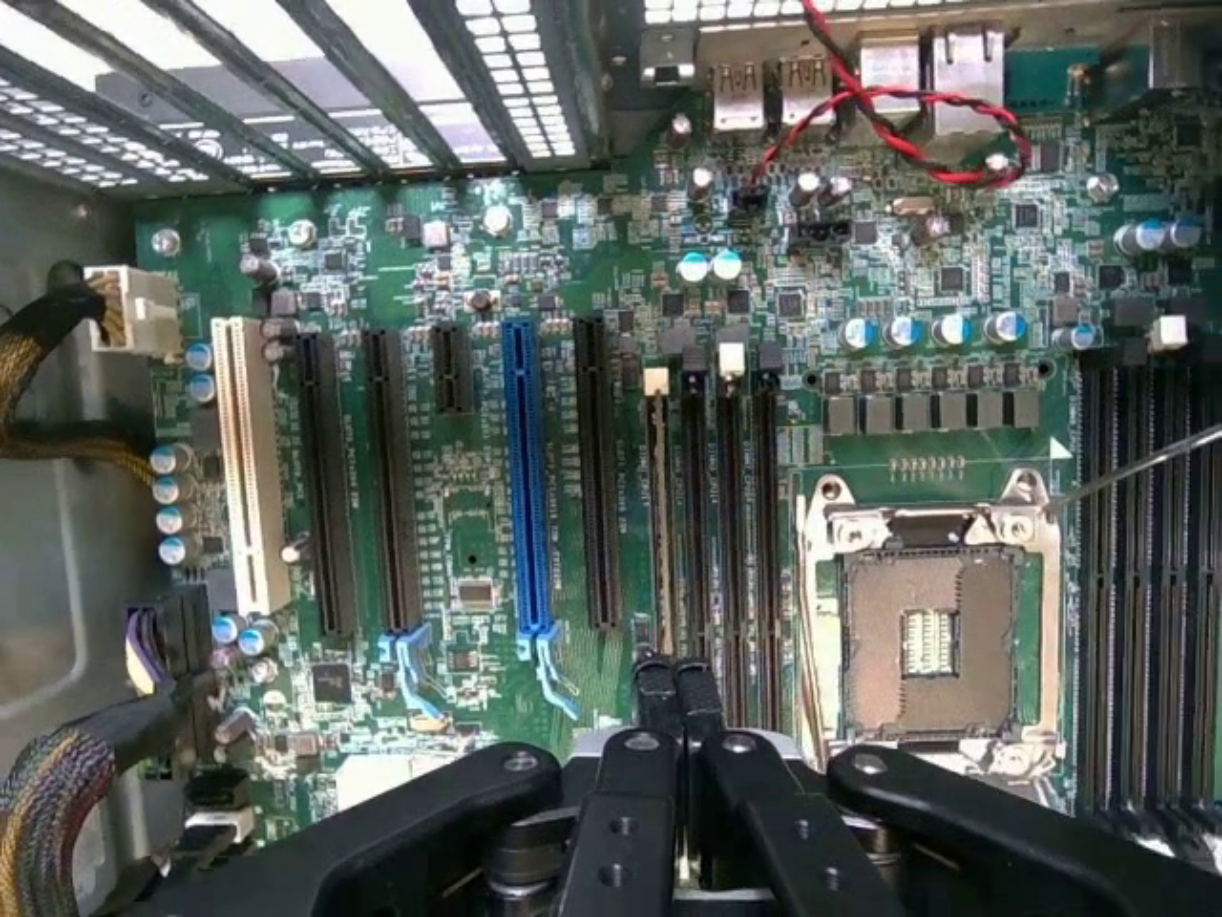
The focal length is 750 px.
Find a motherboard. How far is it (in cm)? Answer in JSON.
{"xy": [506, 438], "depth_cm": 22.3}
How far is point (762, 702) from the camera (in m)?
0.224
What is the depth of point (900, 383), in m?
0.215
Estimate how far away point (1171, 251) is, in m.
0.208
